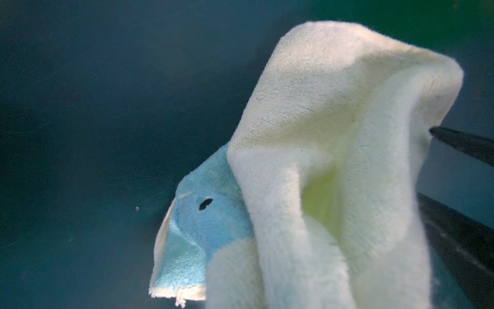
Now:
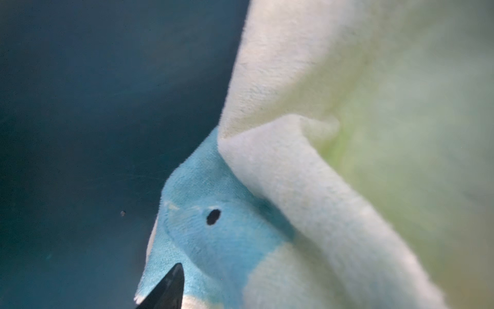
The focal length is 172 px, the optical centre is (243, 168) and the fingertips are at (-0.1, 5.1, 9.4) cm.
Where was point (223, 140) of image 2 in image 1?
[231, 152]
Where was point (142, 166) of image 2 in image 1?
[158, 170]
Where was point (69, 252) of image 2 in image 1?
[88, 237]
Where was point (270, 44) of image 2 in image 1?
[281, 89]
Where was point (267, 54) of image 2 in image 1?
[279, 96]
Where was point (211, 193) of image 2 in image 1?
[212, 186]
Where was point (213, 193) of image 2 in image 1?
[214, 186]
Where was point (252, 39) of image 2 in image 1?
[268, 82]
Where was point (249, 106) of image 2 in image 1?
[258, 130]
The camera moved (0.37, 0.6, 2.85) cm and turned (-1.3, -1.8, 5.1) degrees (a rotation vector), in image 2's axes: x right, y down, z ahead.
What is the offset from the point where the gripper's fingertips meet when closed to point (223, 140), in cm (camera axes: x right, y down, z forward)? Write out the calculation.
Same point in image 1: (231, 152)
Lens distortion: small, but non-square pixels can throw off triangulation
Estimated depth ≈ 11.3 cm
Right of the camera = (x - centre x) × depth / focal length = (223 - 243) × 11.3 / 172 = -1.3 cm
Down from the camera = (y - centre y) × depth / focal length = (140 - 168) × 11.3 / 172 = -1.8 cm
From the fingertips = (right, down, depth) - fingertips = (-1.3, -1.8, 11.3) - (-0.1, 5.1, 9.4) = (-1.2, -6.9, 1.9) cm
Between the fingers? no
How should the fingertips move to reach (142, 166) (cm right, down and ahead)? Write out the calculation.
Same point in image 1: (158, 170)
Lens distortion: small
Without the rotation = (158, 170) rotated by (1.3, 1.8, -5.1) degrees = (165, 173)
Shift in x = 165 - 142 = 23 px
Pixels from centre = 165 - 243 = -78 px
Depth = (focal length × move right - pixels from centre × move ahead) / shift = (172 × 0.37 - (-78) × 2.85) / 23 = (63.64 - (-222.3)) / 23 = 285.94 / 23 = 12.4 cm
Right of the camera = (x - centre x) × depth / focal length = (142 - 243) × 12.4 / 172 = -7.3 cm
Down from the camera = (y - centre y) × depth / focal length = (166 - 168) × 12.4 / 172 = -0.1 cm
From the fingertips = (right, down, depth) - fingertips = (-7.3, -0.1, 12.4) - (-0.1, 5.1, 9.4) = (-7.2, -5.2, 3.0) cm
Between the fingers? no
